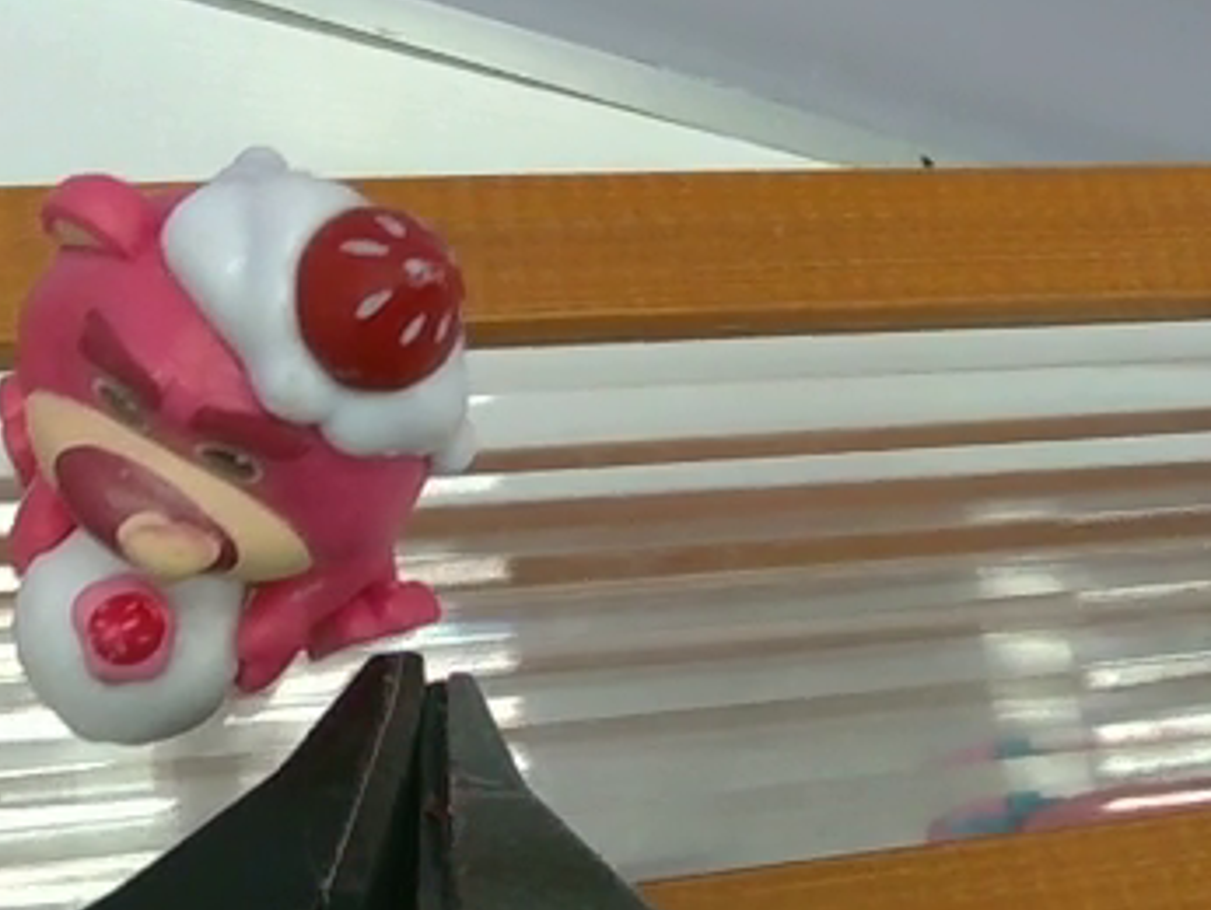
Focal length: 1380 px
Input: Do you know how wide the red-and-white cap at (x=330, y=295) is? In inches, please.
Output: Probably around 0.7 inches.
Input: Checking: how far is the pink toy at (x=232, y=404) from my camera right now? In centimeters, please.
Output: I'd say 10.3 centimeters.
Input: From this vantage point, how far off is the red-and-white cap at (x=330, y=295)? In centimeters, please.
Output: The depth is 9.6 centimeters.
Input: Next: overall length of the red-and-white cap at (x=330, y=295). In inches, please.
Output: I make the red-and-white cap at (x=330, y=295) about 1.0 inches.
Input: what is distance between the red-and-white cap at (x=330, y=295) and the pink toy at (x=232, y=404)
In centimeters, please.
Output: That's roughly 1.3 centimeters.
